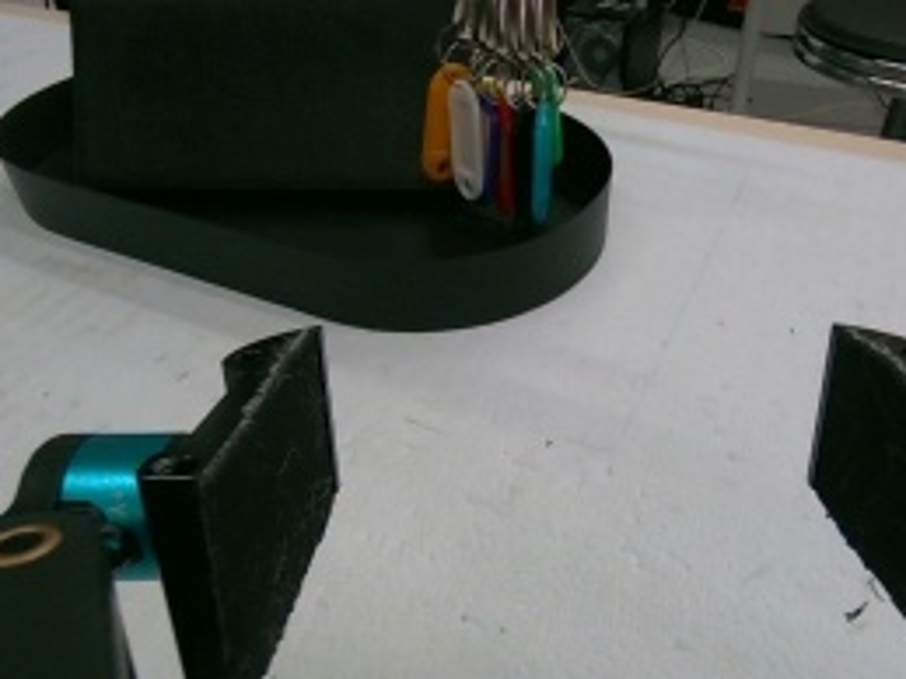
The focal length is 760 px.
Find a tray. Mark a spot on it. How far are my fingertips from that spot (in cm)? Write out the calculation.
Where the fingertips would meet: at (574, 463), depth: about 11.2 cm
Tray: at (439, 281), depth: about 26.3 cm
Ahead = object depth - fingertip depth = 26.3 - 11.2 = 15.1 cm
Right of the fingertips: about -3.5 cm
Down from the fingertips: about -5.4 cm
Total distance = sqrt(ahead^2 + right^2 + down^2) = sqrt(15.1^2 + (-3.5)^2 + (-5.4)^2) = 16.4 cm
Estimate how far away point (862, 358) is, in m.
0.10
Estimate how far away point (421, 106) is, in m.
0.32
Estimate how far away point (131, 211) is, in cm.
29.6
